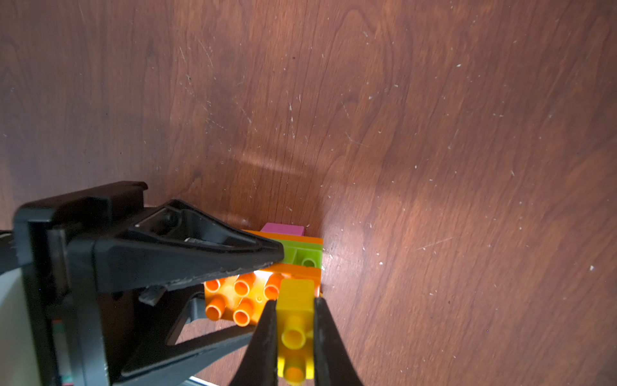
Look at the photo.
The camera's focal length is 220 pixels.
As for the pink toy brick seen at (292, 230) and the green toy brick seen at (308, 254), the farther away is the pink toy brick.
